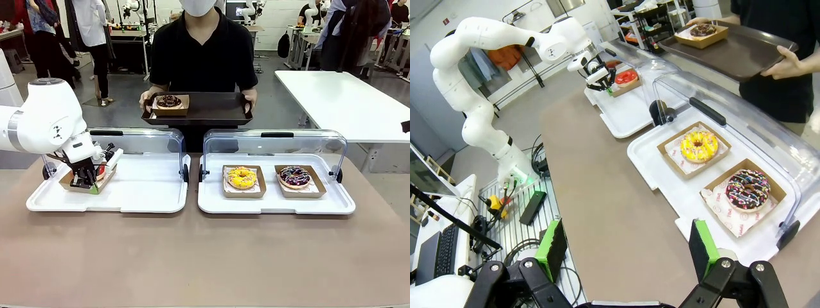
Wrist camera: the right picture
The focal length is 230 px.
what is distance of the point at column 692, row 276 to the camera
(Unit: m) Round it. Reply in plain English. Along the camera's viewing axis, the point at column 692, row 276 is 0.38 m out.
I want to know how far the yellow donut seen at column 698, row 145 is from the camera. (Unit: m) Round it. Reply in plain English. From the lens, the yellow donut seen at column 698, row 145 is about 0.55 m away.
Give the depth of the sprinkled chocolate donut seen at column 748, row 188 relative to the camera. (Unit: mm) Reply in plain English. The sprinkled chocolate donut seen at column 748, row 188 has a depth from the camera of 408 mm.
